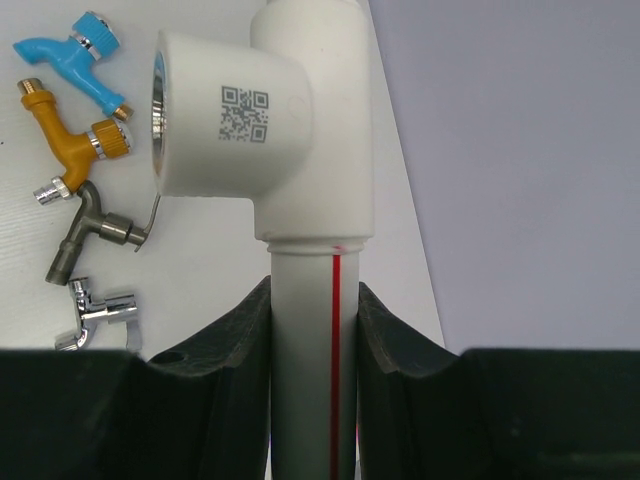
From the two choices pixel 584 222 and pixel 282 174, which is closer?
pixel 282 174

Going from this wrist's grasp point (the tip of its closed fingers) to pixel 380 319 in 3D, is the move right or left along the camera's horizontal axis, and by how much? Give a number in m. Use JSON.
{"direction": "right", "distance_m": 0.018}

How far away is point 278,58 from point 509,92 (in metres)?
0.50

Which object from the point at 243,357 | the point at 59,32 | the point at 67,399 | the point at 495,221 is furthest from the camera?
the point at 495,221

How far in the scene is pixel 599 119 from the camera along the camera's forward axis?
1.413 ft

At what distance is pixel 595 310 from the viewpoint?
502mm

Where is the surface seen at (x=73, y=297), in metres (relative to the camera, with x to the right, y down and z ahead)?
(-0.250, 0.058, 0.391)

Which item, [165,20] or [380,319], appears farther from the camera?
[165,20]

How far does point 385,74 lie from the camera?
2.112ft

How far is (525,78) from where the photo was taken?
478 mm

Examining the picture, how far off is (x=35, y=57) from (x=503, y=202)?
578 mm

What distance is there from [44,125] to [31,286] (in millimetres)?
157

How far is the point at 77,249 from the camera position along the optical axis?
0.39 meters

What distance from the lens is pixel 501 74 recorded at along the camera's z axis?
500 mm

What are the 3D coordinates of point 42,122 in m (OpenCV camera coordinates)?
(-0.267, -0.112, 0.370)

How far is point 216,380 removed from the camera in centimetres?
5.5

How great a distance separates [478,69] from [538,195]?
0.19 metres

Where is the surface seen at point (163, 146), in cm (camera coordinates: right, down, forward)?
(-3.3, -2.0, 8.2)

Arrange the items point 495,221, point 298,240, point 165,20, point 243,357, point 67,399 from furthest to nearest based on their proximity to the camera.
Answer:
point 495,221
point 165,20
point 298,240
point 243,357
point 67,399

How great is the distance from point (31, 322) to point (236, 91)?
0.42 m

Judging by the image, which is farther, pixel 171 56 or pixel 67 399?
pixel 171 56

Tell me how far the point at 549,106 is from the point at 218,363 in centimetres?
52.6

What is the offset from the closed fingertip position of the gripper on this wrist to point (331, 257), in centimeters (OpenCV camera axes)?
(0.5, -1.3, -4.7)

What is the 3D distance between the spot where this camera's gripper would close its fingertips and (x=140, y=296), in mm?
354

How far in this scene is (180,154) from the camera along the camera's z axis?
0.262 feet

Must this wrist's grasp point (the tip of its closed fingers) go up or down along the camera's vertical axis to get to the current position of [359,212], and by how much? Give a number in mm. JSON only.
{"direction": "up", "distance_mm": 25}

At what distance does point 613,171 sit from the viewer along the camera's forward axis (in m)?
0.44
